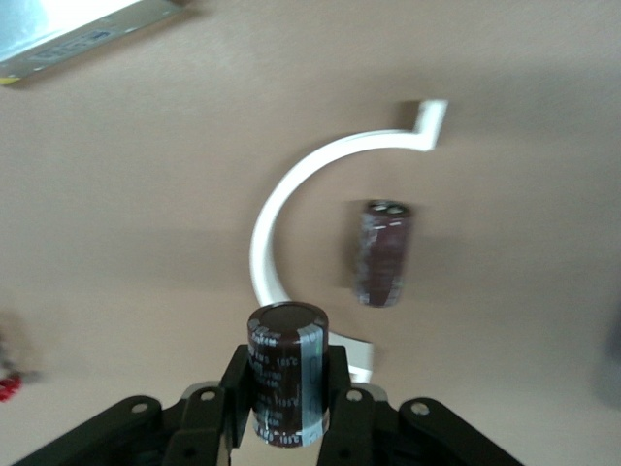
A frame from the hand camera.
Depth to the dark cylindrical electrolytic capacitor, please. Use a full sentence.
The photo places the dark cylindrical electrolytic capacitor at a depth of 12.6 cm.

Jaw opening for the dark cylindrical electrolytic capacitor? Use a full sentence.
The width across the dark cylindrical electrolytic capacitor works out to 2.5 cm.

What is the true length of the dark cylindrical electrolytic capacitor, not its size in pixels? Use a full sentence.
The physical length of the dark cylindrical electrolytic capacitor comes to roughly 5.1 cm.

